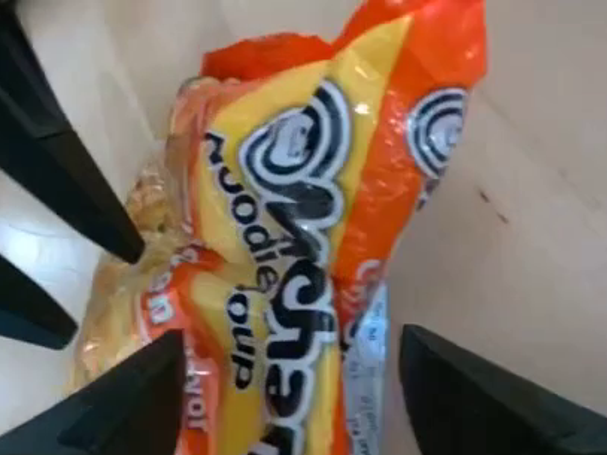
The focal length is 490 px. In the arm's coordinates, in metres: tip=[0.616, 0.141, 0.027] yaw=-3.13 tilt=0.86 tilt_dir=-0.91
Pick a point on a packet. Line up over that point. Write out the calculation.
Packet: at (307, 224)
Going straight down, the gripper lands at: (295, 351)
Error right in the picture: about 0.017 m
Error up in the picture: about 0.018 m
Picture right, in the arm's axes = (cos(yaw), sin(yaw)) = (cos(-3.13), sin(-3.13)) = (-1.000, -0.012)
Picture up, in the arm's axes = (-sin(yaw), cos(yaw)) = (0.012, -1.000)
Move = error right * picture right + error up * picture up = 0.017 * (-1.000, -0.012) + 0.018 * (0.012, -1.000) = (-0.017, -0.018) m
Goal = tip + move = (0.616, 0.141) + (-0.017, -0.018) = (0.599, 0.123) m
Length of the move = sqrt((-0.017)^2 + (-0.018)^2) = 0.025 m
Lined up to begin with (within 0.02 m)? 0.025 >= 0.02, so no
